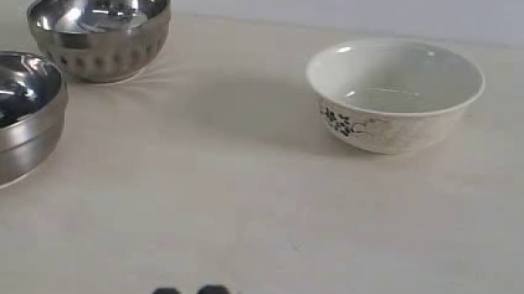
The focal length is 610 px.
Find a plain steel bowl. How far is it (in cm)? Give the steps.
Location: (106, 44)
Edges: (36, 40), (168, 24)
Span in pixels = sqrt((168 - 36)**2 + (40 - 24)**2) = 133 px
True span ~ 12.1 cm
Depth = focal length * true span / span in pixels = 610 * 12.1 / 133 = 55.5 cm
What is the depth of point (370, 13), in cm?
64.3
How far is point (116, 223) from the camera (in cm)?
41.7
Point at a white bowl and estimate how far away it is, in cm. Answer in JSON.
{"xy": [393, 96], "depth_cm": 51.5}
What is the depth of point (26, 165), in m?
0.437
